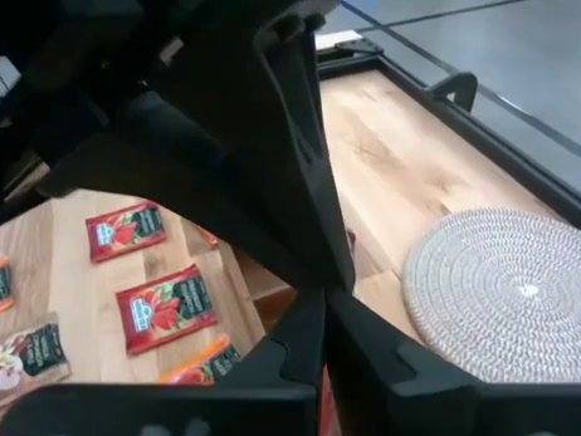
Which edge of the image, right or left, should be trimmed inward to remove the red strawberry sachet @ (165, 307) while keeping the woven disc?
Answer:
left
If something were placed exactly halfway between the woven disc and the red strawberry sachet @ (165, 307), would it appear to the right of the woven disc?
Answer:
no
